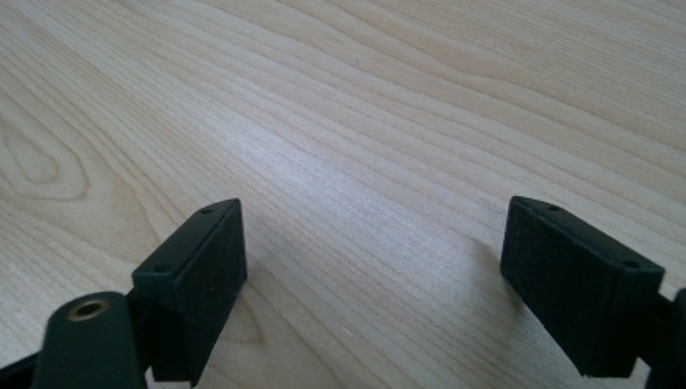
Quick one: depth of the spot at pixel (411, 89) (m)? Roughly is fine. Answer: Around 0.14 metres.
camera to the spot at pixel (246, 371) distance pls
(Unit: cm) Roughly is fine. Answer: Looks like 9 centimetres.
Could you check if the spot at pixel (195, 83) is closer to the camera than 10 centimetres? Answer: no
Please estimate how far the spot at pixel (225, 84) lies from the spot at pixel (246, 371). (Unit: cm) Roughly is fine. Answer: The distance is about 10 centimetres.
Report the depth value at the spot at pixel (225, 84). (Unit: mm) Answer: 141 millimetres or so.
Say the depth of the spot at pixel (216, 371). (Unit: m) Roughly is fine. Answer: About 0.09 metres from the camera.
